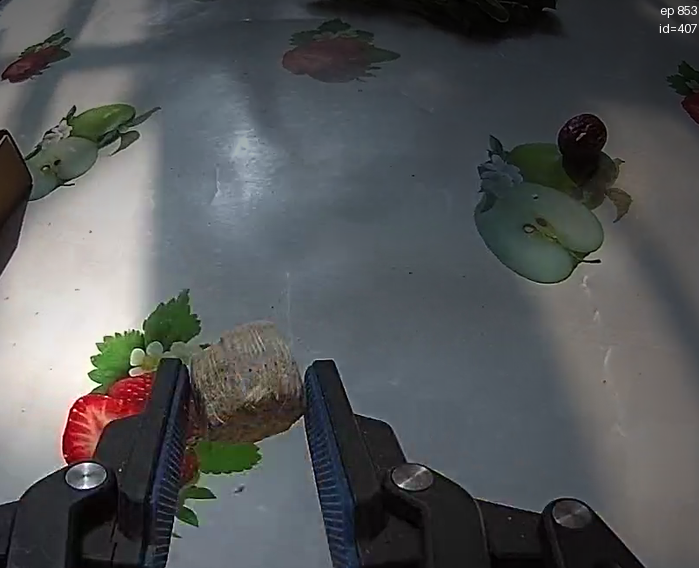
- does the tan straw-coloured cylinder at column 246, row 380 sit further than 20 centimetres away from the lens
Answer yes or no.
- No.
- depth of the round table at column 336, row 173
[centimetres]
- 25.0 centimetres from the camera.
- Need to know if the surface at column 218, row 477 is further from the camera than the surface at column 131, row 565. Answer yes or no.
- Yes.
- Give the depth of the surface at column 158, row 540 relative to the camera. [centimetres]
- I'd say 7.1 centimetres.
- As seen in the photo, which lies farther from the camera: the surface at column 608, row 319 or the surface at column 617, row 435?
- The surface at column 608, row 319 is more distant.
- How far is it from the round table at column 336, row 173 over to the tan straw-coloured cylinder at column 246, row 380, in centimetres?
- Just about 15.7 centimetres.
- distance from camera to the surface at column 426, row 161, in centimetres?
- Roughly 25.3 centimetres from the viewpoint.
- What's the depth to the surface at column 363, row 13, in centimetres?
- 35.8 centimetres, roughly.
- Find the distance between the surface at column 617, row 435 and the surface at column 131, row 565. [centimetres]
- Estimated: 16.2 centimetres.
